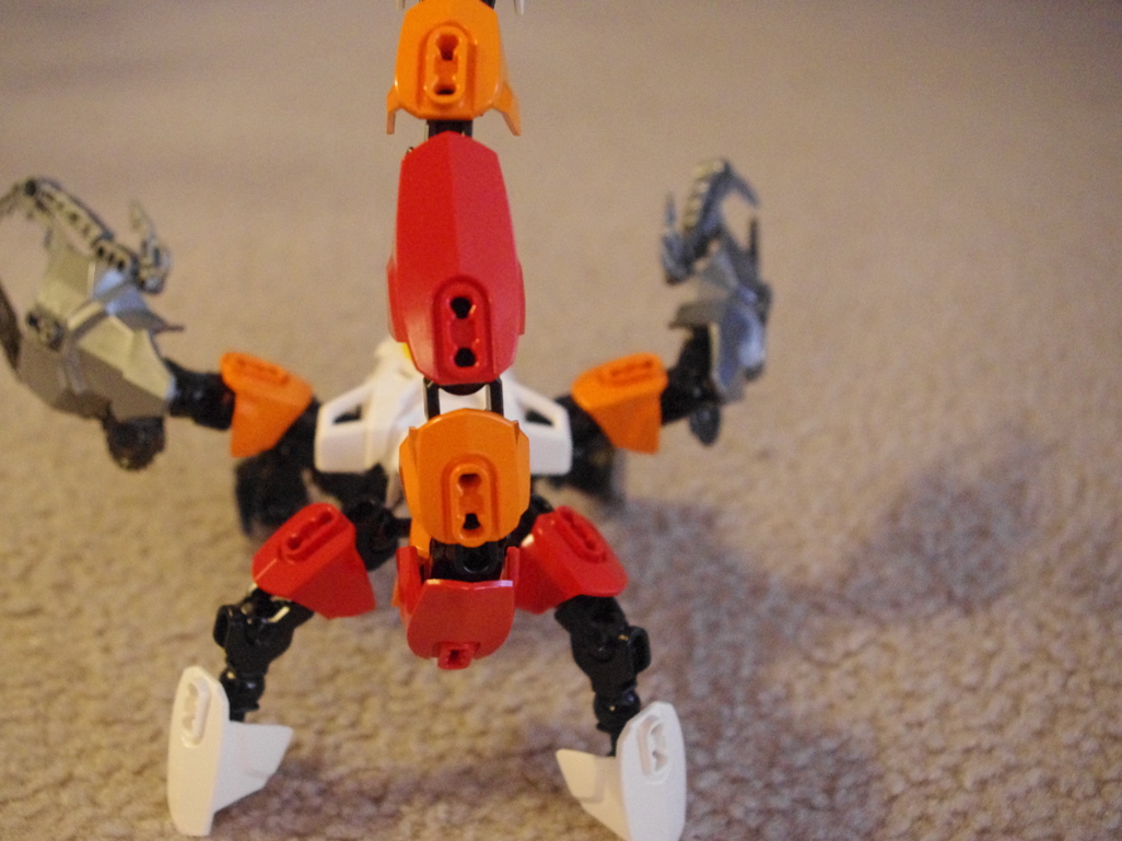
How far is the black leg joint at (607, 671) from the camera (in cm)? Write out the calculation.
Endpoints: (557, 607), (612, 752)
Actual size ≈ 3.4 cm
Size in pixels = sqrt((612 - 557)^2 + (752 - 607)^2) = 155 px
Focal length ≈ 1240 px
Depth = focal length * actual size / size in pixels = 1240 * 3.4 / 155 = 27.2 cm
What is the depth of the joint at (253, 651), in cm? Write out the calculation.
Endpoints: (299, 604), (230, 719)
Actual size ≈ 3.0 cm
Size in pixels = sqrt((299 - 230)^2 + (719 - 604)^2) = 134 px
Depth = focal length * actual size / size in pixels = 1240 * 3.0 / 134 = 27.8 cm
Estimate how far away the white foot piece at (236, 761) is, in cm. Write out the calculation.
Endpoints: (196, 665), (196, 836)
Actual size ≈ 3.9 cm
Size in pixels = 836 - 665 = 171 px
Depth = focal length * actual size / size in pixels = 1240 * 3.9 / 171 = 28.3 cm
